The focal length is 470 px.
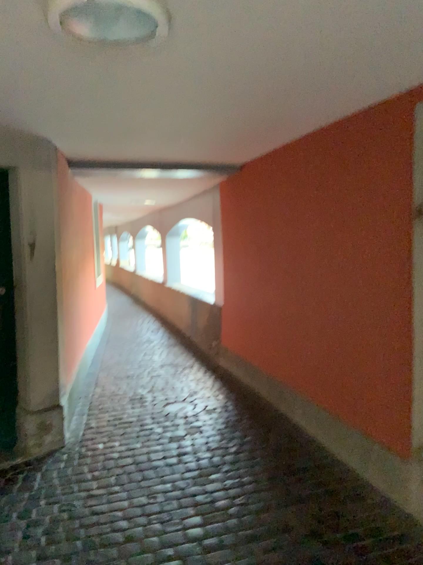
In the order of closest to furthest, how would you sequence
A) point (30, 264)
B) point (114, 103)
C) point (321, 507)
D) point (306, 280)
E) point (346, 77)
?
point (346, 77), point (114, 103), point (321, 507), point (30, 264), point (306, 280)

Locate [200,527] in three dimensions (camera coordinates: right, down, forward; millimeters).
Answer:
(-49, 1228, 2303)

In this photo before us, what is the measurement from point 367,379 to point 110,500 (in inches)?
62.5

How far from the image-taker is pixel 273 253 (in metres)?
3.83

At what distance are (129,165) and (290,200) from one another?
4.54ft

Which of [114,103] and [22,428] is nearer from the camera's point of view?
[114,103]

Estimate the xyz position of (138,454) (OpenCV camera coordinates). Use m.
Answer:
(-0.47, 1.16, 3.06)

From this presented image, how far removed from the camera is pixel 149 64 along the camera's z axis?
1.83 metres

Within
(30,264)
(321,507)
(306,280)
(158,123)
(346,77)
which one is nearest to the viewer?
(346,77)

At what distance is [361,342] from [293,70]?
61.8 inches

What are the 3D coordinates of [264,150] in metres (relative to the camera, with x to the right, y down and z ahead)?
(0.41, -0.97, 3.62)

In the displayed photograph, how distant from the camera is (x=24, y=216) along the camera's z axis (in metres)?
3.06

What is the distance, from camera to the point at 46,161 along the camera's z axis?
304cm

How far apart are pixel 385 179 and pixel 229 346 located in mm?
2891

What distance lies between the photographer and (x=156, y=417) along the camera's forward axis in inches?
144

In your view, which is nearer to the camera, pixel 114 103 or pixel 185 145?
pixel 114 103

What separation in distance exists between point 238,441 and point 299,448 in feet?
1.37

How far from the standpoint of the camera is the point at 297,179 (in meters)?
3.38

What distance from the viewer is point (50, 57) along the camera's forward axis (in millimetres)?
1731

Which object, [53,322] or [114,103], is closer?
[114,103]

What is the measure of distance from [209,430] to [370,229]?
71.6 inches

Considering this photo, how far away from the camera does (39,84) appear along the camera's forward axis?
6.54 feet

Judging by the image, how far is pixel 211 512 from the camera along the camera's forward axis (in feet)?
7.97
